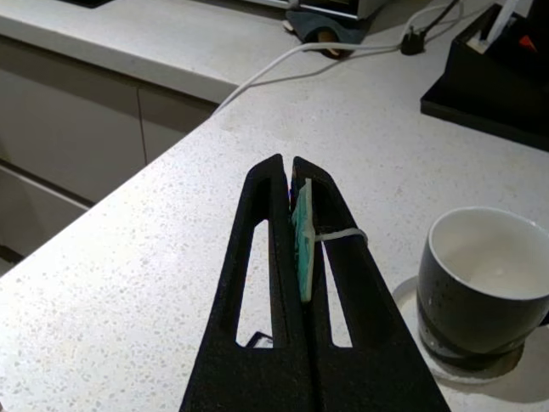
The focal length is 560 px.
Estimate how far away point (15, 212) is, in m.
1.40
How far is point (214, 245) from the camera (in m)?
0.51
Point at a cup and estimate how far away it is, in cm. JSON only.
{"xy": [495, 275], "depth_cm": 41.4}
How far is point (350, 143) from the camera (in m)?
0.65
